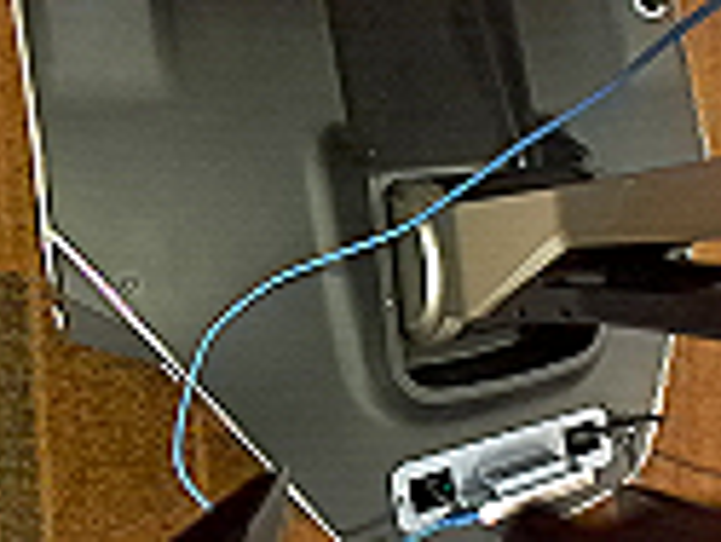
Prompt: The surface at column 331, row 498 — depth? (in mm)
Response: 393 millimetres

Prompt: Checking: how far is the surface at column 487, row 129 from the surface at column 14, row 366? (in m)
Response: 0.603 metres

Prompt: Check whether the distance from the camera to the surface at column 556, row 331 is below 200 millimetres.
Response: no

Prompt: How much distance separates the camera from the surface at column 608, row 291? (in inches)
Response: 11.0 inches

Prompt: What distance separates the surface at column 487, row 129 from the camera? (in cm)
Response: 51.5 centimetres

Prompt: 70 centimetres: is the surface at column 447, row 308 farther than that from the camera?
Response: no

